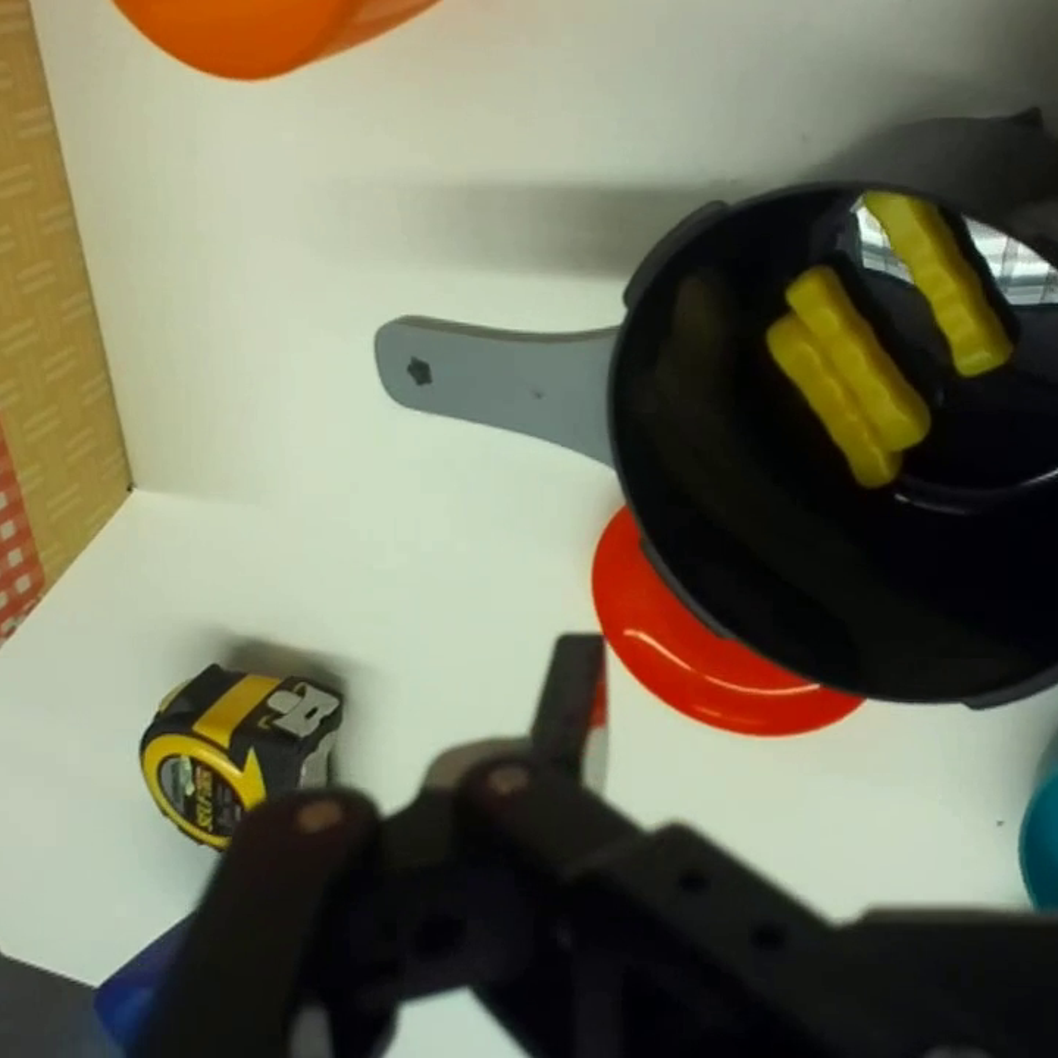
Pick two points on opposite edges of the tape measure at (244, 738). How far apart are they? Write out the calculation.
Actual span ≈ 8.5 cm
Edges: (152, 796), (327, 687)
Apparent span = sqrt((327 - 152)^2 + (796 - 687)^2) = 206 px
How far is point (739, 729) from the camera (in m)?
0.350
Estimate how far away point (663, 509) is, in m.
0.248
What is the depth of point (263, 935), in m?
0.092
